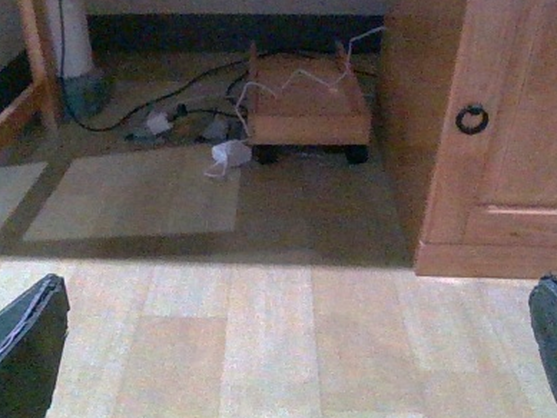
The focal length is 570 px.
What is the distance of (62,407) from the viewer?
70.8 centimetres

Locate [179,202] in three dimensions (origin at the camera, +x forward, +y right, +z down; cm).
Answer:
(108.8, -19.0, -1.3)

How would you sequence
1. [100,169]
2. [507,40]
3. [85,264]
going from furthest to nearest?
[100,169] > [85,264] > [507,40]

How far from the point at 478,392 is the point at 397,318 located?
152 mm

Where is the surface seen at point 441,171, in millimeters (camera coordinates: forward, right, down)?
(827, 233, -55)

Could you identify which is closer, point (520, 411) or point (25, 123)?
point (520, 411)

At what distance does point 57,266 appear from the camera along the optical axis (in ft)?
3.029

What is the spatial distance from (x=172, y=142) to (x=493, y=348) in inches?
31.12

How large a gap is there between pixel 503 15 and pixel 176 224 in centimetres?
62.7

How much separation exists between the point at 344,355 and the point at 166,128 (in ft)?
2.449

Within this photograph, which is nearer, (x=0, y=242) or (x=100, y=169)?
(x=0, y=242)

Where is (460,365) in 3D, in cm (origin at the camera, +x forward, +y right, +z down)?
(79.0, 24.2, 20.9)

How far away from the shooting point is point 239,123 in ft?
4.444

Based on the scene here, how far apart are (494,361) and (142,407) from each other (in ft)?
1.541

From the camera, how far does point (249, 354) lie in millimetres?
793

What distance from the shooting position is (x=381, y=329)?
0.839 meters

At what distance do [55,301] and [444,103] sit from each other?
2.511 feet

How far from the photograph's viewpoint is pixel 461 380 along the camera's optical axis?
77.1 cm

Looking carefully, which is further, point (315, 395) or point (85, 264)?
point (85, 264)

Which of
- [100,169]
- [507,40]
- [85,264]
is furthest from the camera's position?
[100,169]

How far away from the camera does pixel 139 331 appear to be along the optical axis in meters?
0.819

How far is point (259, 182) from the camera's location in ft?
3.787

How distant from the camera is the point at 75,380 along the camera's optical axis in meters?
0.744
